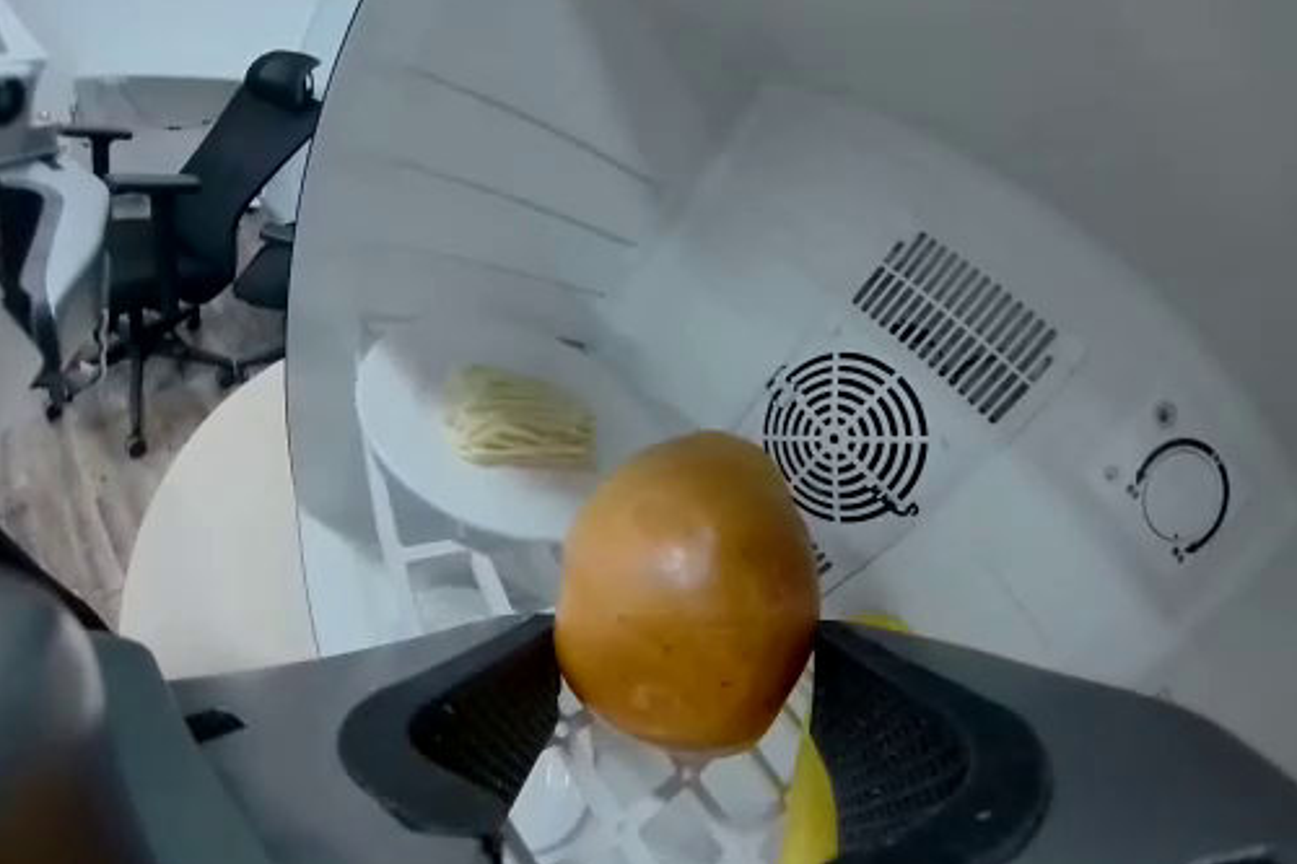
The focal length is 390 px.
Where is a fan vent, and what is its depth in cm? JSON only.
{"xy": [841, 434], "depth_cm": 17.1}
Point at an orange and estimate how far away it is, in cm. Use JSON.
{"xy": [683, 590], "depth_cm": 7.3}
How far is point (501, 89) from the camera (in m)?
0.132
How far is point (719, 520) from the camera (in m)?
0.079
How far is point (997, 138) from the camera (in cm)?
10.1
